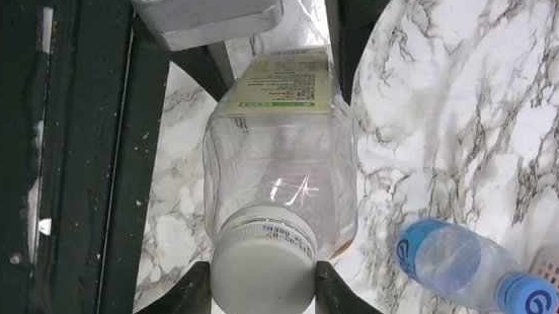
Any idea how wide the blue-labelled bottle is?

5.5 cm

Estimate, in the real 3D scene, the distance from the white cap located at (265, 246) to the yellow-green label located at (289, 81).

11.8 cm

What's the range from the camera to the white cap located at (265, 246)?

13.1 cm

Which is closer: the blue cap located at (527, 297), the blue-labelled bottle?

The blue cap

